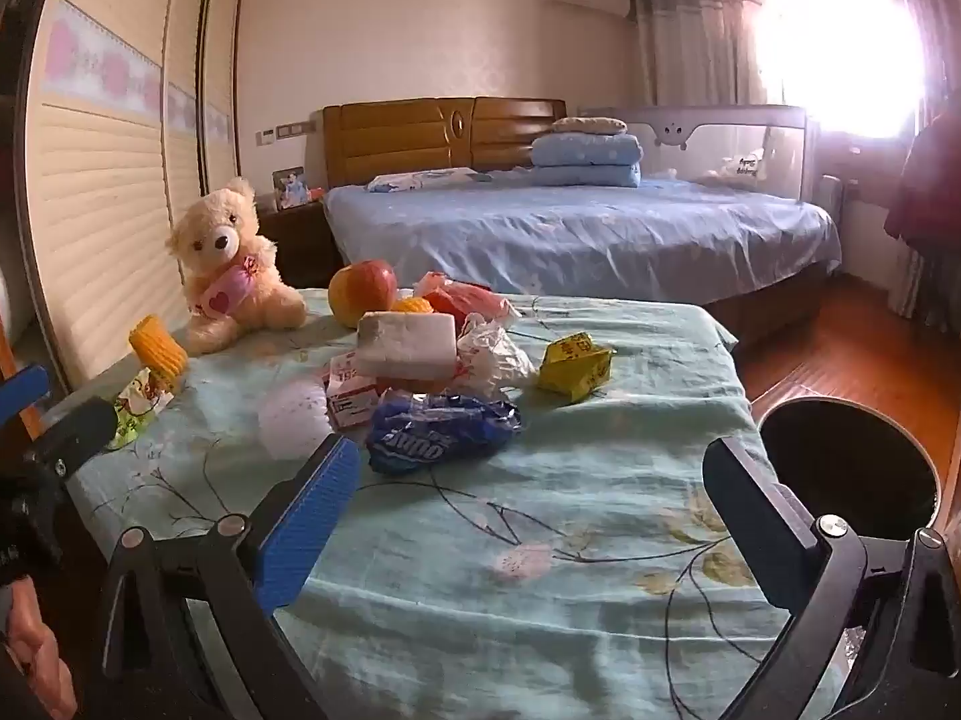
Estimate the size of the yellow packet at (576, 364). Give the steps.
True size ≈ 5.7 cm
Edges: (562, 397), (589, 335)
Size in pixels = √((589 − 562)² + (397 − 335)²) = 68 px
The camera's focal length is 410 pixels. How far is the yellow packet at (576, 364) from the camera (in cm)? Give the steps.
Distance from the camera = focal length × true size ÷ size in pixels = 410 × 5.7 ÷ 68 = 34.4 cm
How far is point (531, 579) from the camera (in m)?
0.185
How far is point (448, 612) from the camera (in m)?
0.164
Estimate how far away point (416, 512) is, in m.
0.230
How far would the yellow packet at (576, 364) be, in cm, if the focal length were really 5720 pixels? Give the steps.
Distance from the camera = focal length × true size ÷ size in pixels = 5720 × 5.7 ÷ 68 = 479.5 cm
